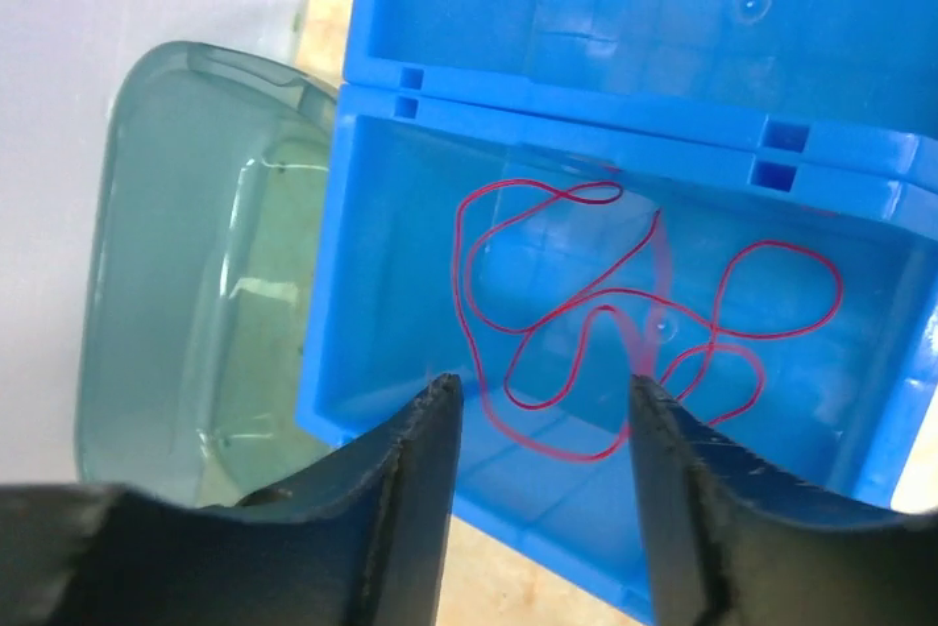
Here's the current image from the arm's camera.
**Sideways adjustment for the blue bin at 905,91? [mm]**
146 millimeters to the right

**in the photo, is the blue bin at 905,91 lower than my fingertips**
no

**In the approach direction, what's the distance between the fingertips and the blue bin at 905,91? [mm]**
135 millimeters

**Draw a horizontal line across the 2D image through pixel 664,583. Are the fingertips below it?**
no

